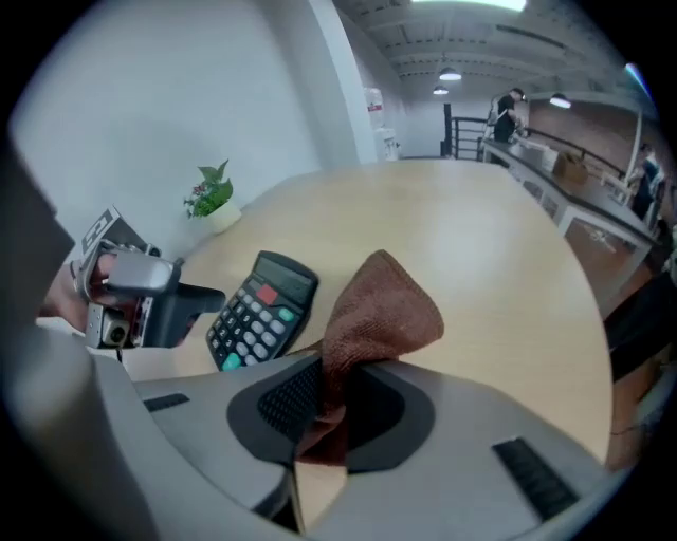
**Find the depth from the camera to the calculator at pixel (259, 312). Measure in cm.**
roughly 17.6 cm

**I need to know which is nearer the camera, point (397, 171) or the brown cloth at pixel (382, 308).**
the brown cloth at pixel (382, 308)

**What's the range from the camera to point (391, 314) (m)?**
roughly 0.096 m

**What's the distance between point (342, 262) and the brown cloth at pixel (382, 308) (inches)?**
roughly 5.2 in

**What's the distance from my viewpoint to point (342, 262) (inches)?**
roughly 8.8 in

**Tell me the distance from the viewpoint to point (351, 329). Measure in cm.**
roughly 9.3 cm

